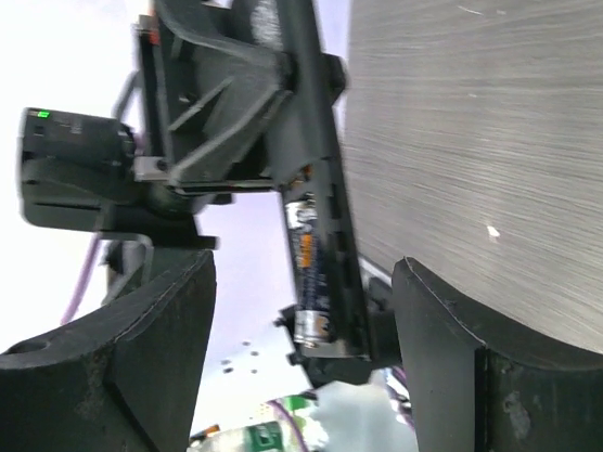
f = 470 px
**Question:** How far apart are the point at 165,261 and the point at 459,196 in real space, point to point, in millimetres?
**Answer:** 286 millimetres.

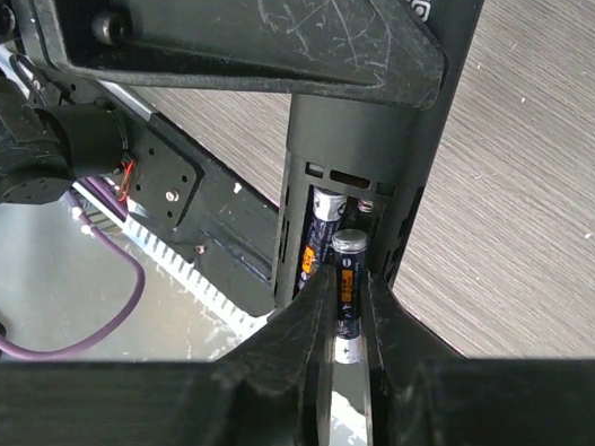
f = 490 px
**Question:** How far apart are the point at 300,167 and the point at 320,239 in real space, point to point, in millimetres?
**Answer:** 22 millimetres.

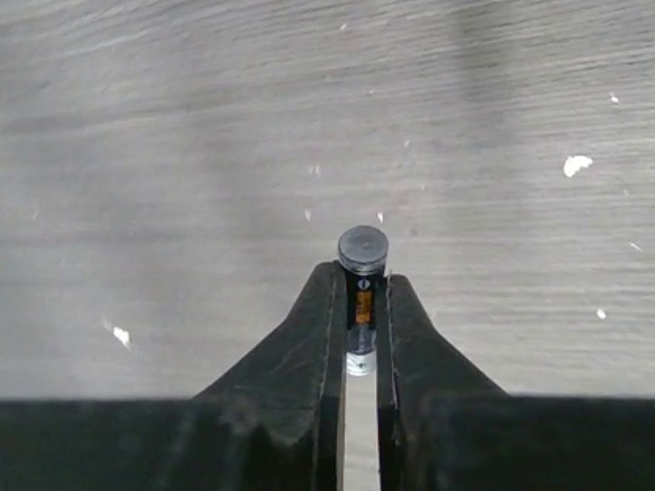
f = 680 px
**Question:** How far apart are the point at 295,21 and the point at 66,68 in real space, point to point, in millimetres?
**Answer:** 126 millimetres.

